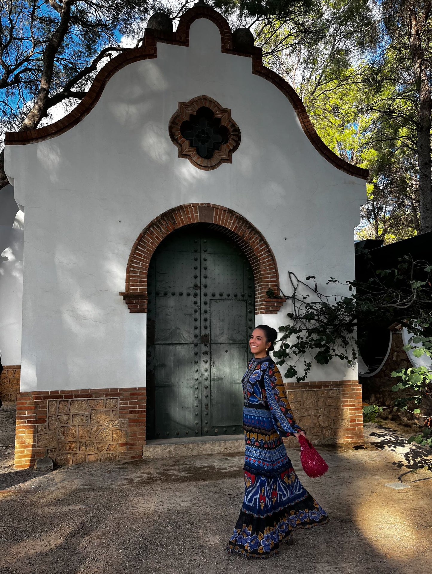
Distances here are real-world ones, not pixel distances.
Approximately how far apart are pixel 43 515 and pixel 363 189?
6.53 meters

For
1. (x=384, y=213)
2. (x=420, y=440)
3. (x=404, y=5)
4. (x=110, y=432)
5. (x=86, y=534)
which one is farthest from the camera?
(x=384, y=213)

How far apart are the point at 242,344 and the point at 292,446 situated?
1670 mm

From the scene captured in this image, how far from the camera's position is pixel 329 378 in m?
6.98

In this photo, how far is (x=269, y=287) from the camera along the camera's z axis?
6805 mm

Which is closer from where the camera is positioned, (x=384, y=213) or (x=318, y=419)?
(x=318, y=419)

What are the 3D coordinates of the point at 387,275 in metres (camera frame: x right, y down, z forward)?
(2.52, -0.17, 6.60)

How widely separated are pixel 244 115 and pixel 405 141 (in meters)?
9.14

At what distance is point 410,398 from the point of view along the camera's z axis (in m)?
5.06

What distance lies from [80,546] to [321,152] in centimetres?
640

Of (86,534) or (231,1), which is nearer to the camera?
(86,534)

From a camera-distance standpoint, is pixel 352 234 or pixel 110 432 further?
pixel 352 234

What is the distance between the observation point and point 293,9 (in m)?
10.4

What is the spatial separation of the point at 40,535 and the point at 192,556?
1.33 metres

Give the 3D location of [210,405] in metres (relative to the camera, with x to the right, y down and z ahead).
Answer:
(-0.08, 1.76, 6.70)

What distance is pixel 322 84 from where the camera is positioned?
1562cm

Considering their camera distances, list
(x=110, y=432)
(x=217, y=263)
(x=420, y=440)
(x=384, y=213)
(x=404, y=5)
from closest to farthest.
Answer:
(x=420, y=440)
(x=110, y=432)
(x=217, y=263)
(x=404, y=5)
(x=384, y=213)

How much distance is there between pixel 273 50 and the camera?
13555 millimetres

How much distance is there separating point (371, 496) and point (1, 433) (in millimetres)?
6091

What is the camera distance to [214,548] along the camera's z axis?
3.42 meters

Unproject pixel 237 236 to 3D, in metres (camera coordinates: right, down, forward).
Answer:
(0.33, -0.77, 6.82)

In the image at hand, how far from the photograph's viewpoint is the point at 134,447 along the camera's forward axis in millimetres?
5973

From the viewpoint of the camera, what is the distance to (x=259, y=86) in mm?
7160
